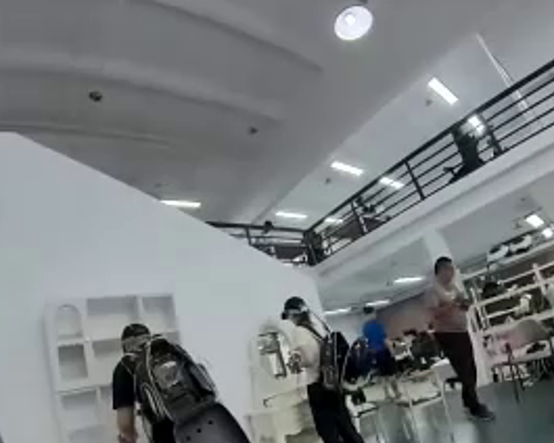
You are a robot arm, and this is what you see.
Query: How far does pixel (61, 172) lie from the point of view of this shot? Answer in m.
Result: 2.790 metres.
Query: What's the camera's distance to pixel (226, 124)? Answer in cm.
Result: 720.6 centimetres.
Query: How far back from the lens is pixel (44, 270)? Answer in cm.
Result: 221.9 centimetres.
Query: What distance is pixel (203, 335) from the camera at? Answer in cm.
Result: 271.8 centimetres.
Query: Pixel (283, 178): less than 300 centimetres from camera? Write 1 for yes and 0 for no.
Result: 0
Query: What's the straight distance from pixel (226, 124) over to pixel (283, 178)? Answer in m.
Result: 1.903 metres.
